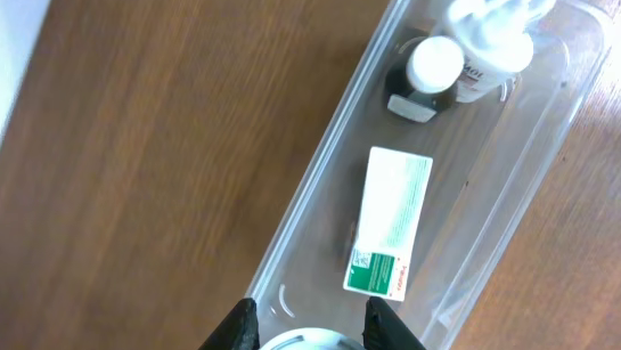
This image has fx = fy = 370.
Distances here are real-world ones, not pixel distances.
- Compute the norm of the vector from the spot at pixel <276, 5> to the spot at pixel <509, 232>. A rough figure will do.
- About 12 in.
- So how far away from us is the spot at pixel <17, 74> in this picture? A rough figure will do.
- About 15 in.
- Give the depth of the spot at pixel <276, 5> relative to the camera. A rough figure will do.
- About 14 in.
